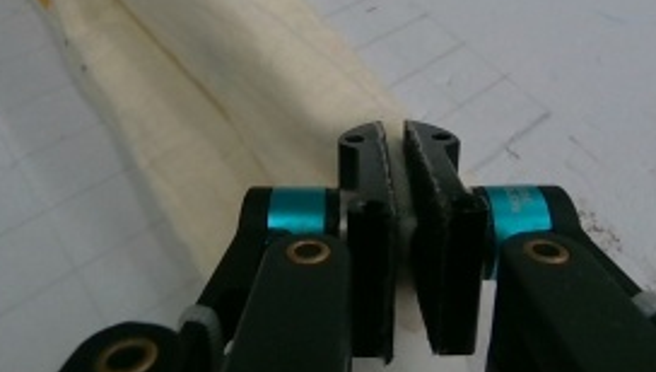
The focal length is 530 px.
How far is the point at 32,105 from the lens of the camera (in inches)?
6.12

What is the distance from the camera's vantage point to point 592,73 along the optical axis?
18.3 cm

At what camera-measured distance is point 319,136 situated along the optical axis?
0.391 ft

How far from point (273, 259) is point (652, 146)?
151 mm

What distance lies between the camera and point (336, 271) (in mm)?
67

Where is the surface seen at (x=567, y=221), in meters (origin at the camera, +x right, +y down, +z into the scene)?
(0.037, 0.005, 0.079)

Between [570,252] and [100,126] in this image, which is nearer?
[570,252]

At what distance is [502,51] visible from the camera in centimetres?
18.5

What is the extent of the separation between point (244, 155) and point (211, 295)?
0.234ft

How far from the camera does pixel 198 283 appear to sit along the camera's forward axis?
13.1cm

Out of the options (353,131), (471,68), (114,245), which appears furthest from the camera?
(471,68)

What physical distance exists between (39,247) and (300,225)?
83 mm

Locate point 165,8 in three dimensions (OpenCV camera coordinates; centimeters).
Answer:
(-4.7, -5.2, 15.0)

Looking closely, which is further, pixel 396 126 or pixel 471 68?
pixel 471 68

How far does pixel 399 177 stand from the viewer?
0.103 m

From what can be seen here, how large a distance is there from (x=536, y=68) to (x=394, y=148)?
0.316 ft

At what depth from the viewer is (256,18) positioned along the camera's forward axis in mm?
132

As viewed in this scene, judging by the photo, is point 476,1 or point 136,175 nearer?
point 136,175

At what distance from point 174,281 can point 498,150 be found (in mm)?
101

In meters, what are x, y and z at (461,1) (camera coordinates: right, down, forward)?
(0.052, -0.072, 0.199)

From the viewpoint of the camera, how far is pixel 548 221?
0.079 meters

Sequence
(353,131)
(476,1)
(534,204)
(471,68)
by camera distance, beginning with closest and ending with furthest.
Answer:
1. (534,204)
2. (353,131)
3. (471,68)
4. (476,1)

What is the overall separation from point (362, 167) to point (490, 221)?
2.3 centimetres
